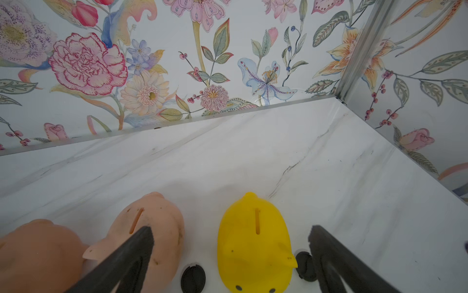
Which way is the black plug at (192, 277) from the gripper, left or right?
Should be left.
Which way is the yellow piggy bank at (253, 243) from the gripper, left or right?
Should be right.
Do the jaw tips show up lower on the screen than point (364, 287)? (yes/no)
No.
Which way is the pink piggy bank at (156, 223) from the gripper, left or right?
Should be left.
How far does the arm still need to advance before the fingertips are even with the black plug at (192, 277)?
6.9 cm from the fingertips.
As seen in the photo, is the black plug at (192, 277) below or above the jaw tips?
In the photo, the black plug at (192, 277) is below the jaw tips.
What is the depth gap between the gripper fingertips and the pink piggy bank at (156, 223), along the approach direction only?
The pink piggy bank at (156, 223): 8.0 cm.
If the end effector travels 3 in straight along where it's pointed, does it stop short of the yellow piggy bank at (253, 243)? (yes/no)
No.
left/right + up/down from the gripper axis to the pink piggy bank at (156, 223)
It's 9.5 cm left and 9.0 cm down in the gripper's frame.
